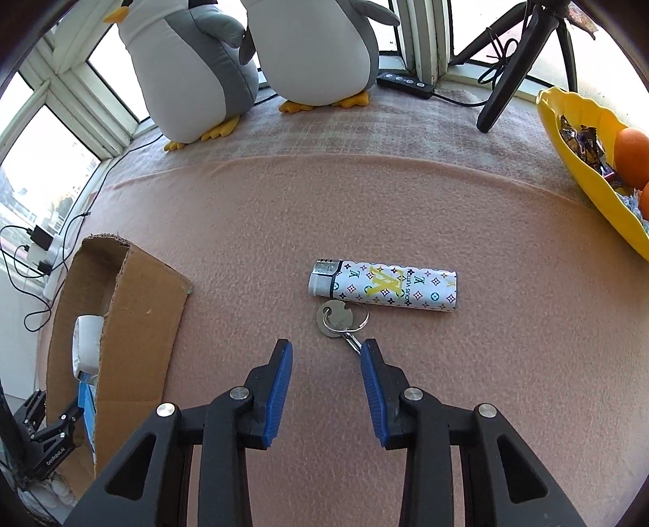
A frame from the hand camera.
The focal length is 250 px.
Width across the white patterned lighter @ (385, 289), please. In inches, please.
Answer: 0.9 in
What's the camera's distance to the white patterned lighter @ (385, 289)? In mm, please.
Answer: 127 mm
